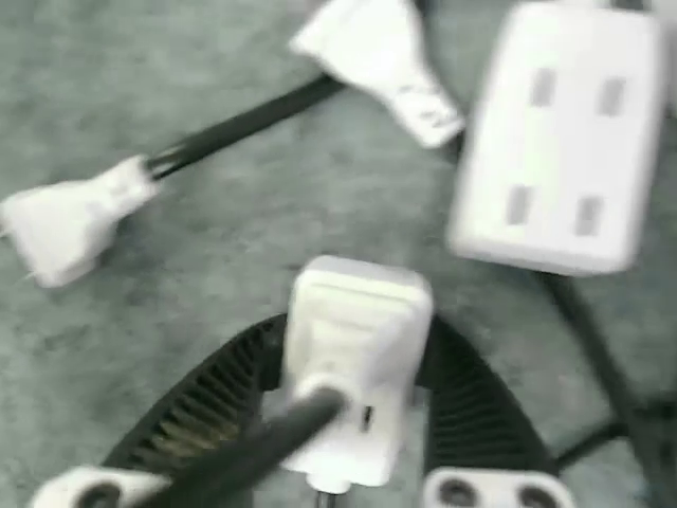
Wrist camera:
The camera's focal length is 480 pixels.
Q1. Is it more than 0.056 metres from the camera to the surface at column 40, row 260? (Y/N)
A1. Y.

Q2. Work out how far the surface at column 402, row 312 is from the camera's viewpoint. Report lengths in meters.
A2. 0.110 metres.

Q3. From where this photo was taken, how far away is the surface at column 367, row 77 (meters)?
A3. 0.113 metres.

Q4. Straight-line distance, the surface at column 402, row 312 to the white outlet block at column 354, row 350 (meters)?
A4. 0.014 metres.

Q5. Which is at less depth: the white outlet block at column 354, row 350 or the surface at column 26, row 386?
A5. The white outlet block at column 354, row 350.

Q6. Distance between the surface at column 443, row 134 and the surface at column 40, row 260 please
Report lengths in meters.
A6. 0.117 metres.

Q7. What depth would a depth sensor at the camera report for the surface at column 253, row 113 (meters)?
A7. 0.128 metres.

